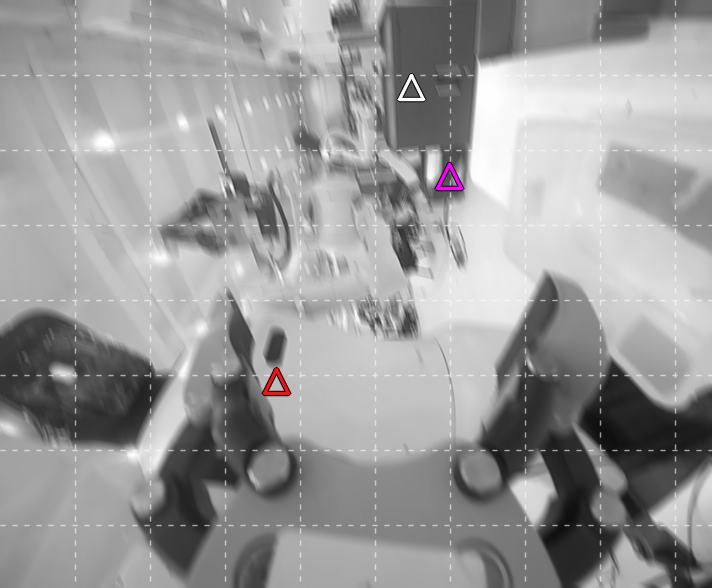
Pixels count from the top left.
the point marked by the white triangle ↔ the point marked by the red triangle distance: 139 centimeters
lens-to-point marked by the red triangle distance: 40 centimeters
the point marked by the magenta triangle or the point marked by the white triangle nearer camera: the point marked by the white triangle
